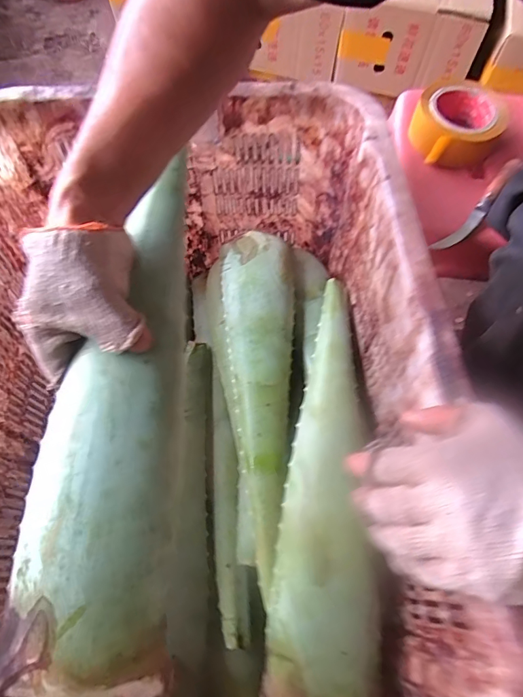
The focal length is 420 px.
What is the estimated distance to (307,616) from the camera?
374 millimetres

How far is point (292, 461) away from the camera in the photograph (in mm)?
454

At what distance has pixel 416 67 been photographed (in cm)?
74.3

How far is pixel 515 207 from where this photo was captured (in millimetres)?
340

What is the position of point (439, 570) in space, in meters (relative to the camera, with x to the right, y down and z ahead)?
(0.106, 0.132, 0.252)

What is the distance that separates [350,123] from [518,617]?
490 mm

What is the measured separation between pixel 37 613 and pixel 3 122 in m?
0.51

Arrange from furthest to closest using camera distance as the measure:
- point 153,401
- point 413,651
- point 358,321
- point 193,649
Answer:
1. point 358,321
2. point 193,649
3. point 413,651
4. point 153,401

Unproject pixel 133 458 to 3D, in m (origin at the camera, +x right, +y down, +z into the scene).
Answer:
(-0.081, 0.070, 0.271)

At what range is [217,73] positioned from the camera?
0.30 m

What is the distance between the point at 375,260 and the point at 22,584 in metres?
0.41

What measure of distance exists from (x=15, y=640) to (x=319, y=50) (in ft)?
3.01

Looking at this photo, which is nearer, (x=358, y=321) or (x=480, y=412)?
(x=480, y=412)

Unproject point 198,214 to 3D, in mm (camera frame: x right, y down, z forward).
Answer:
(-94, -202, 638)

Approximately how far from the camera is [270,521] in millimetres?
436

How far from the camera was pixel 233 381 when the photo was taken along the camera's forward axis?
51.1cm

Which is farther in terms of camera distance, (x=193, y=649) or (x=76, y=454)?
(x=193, y=649)

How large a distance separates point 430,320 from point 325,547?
230mm

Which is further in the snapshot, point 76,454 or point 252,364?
point 252,364

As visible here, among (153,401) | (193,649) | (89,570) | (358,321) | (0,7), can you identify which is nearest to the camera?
(89,570)

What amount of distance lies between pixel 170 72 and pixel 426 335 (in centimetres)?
26.2

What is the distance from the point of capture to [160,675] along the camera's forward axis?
277 millimetres

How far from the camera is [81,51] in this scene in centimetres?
114.0
